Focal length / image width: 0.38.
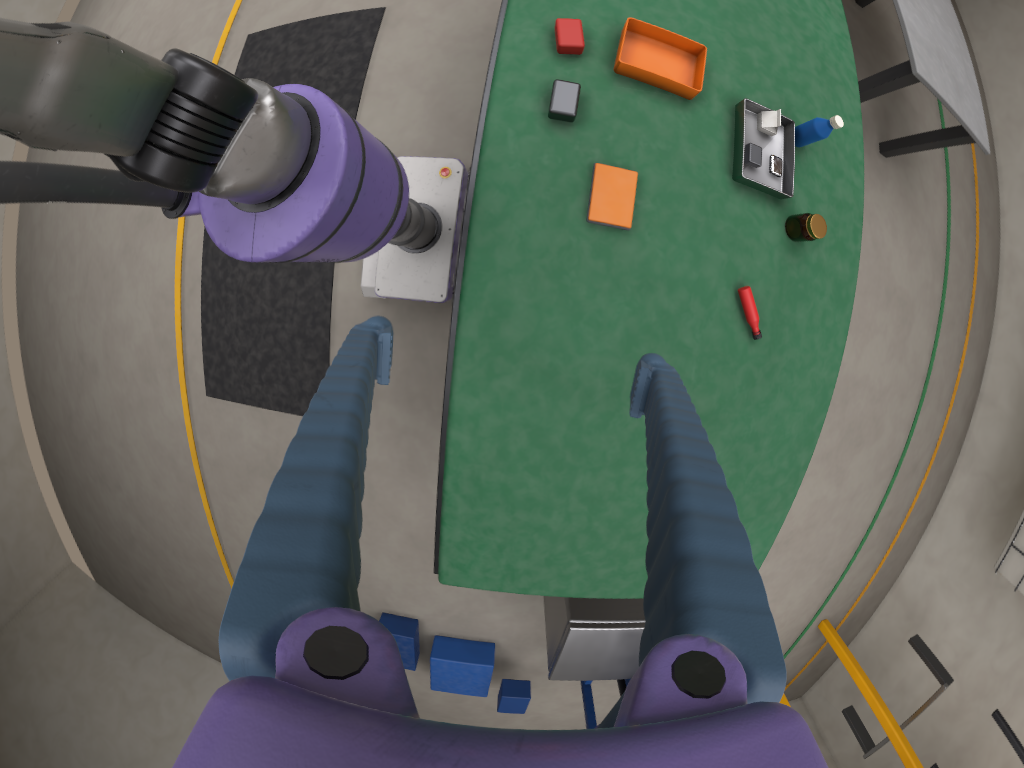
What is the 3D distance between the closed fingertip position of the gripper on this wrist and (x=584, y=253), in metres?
0.577

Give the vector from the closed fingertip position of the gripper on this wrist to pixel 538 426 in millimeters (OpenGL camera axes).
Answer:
(61, -117, -602)

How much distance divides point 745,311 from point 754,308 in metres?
0.024

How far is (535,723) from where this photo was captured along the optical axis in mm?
2705

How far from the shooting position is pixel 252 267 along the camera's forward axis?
159.7cm

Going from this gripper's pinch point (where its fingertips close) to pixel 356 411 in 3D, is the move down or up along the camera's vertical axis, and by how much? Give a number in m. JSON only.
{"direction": "down", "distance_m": 0.027}

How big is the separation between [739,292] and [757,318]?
7.8 cm

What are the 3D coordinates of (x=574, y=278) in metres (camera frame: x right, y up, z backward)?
(0.135, 0.228, -0.808)

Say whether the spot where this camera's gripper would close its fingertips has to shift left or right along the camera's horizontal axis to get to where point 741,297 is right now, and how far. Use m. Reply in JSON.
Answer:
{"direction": "right", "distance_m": 0.539}

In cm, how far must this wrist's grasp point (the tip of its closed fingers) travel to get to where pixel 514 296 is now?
54.6

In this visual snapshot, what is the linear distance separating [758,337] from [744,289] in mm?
126

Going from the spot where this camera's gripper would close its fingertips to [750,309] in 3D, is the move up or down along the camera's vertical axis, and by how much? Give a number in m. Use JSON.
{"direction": "up", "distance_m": 0.159}

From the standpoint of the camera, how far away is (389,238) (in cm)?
76.5

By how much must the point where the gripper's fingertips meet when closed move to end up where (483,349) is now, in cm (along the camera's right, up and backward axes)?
(-6.5, 5.9, -55.2)

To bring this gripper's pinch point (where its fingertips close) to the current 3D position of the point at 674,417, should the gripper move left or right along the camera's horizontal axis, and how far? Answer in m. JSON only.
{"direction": "right", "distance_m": 0.076}

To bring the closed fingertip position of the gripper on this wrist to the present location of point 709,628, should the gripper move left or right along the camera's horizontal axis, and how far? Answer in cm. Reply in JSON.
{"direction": "right", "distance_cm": 3.5}

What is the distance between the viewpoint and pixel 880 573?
7.390 feet

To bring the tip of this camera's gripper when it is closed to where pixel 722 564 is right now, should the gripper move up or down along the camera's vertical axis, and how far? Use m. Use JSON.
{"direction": "down", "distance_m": 0.059}

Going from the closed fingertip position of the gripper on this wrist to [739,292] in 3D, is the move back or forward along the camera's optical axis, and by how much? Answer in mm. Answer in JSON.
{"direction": "forward", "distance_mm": 483}

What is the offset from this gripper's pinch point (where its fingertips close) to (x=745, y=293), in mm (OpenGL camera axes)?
(543, 194, -471)
